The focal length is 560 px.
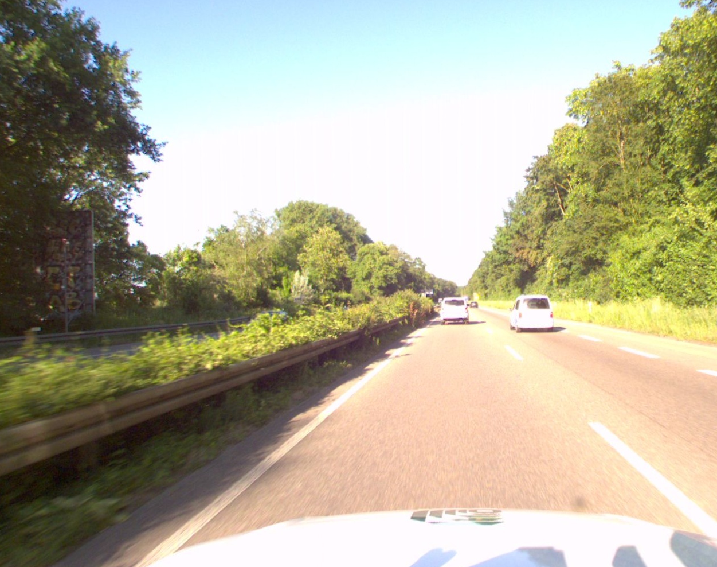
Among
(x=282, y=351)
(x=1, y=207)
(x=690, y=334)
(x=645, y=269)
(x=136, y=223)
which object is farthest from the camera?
(x=136, y=223)

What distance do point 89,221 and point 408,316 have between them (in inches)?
651

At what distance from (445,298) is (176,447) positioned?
97.4ft

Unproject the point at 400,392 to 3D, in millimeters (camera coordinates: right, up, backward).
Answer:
(767, -1826, -9372)

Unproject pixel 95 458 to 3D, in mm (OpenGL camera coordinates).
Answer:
(-2296, -1561, -5414)

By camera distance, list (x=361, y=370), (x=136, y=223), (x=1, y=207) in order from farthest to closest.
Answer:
(x=136, y=223) > (x=1, y=207) > (x=361, y=370)

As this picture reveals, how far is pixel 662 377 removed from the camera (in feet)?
32.1

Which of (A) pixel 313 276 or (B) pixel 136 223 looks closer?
(B) pixel 136 223

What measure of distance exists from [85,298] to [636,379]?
27.3 metres

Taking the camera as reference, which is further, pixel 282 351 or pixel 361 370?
pixel 361 370

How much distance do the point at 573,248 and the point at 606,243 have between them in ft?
40.1

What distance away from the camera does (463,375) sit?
37.0ft

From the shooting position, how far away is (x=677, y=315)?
2112cm

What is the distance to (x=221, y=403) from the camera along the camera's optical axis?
7758 millimetres

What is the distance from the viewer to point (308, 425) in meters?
7.06

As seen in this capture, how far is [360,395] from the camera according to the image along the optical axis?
30.1 ft

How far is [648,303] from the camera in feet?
83.5

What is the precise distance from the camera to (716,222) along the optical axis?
22339 millimetres

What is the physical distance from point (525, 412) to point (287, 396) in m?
3.51

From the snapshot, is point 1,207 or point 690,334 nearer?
point 690,334

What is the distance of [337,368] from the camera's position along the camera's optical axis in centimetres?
1206

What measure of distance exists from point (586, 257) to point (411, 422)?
134 ft

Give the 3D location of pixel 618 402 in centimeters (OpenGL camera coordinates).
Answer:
(379, -171, -753)
